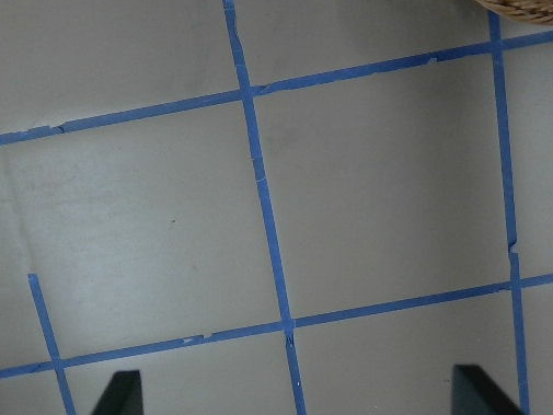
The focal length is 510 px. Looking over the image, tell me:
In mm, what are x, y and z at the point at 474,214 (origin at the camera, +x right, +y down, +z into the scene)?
(196, 6, 512)

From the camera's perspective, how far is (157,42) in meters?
0.461

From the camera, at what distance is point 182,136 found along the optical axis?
48.1 centimetres

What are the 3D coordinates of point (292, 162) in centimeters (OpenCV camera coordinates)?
(1.6, -4.3, 49.2)

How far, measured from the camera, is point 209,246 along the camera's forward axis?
1.665ft

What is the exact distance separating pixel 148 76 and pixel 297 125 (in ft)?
0.481

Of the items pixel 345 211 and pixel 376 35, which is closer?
pixel 376 35

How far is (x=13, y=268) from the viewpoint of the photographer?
504 millimetres

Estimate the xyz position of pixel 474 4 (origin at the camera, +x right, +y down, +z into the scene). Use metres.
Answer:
(0.180, -0.185, 0.466)

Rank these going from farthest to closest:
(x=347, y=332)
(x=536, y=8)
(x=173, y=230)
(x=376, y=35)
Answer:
(x=347, y=332) > (x=173, y=230) > (x=376, y=35) > (x=536, y=8)

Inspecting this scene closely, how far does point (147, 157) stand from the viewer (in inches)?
19.06

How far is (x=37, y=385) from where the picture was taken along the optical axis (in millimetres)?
534

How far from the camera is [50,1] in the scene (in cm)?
44.8

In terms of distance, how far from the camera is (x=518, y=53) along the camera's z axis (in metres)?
0.478

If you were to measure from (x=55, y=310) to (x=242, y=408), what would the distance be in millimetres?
222

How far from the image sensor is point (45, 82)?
0.464m

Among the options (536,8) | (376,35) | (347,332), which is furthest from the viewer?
(347,332)

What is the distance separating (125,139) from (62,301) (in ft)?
0.592

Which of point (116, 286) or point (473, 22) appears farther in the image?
point (116, 286)

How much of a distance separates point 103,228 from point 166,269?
0.246ft

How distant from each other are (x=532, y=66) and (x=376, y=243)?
0.221m

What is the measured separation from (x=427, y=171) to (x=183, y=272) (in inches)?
10.26

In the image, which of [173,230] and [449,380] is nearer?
[173,230]
